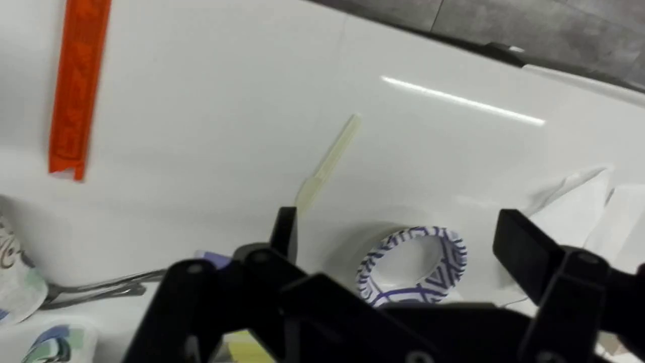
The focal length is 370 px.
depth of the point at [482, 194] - 481 mm
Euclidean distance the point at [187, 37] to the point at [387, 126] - 216 mm
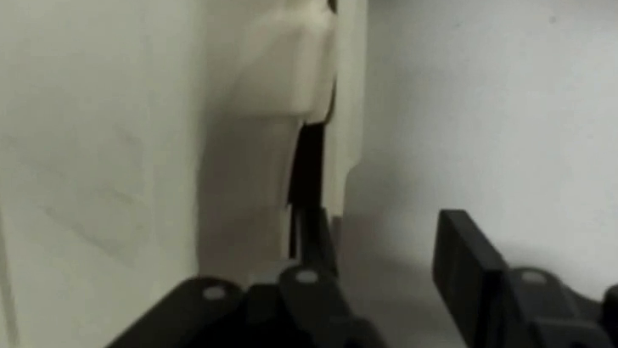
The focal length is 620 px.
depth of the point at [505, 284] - 128 mm
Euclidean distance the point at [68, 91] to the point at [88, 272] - 51 mm
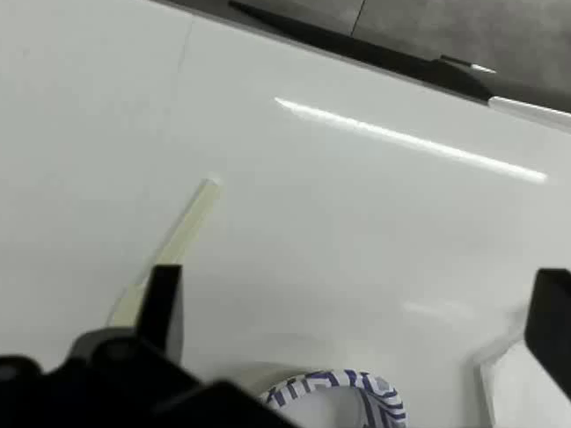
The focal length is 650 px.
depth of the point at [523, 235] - 505 mm
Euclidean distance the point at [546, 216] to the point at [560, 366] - 382 mm
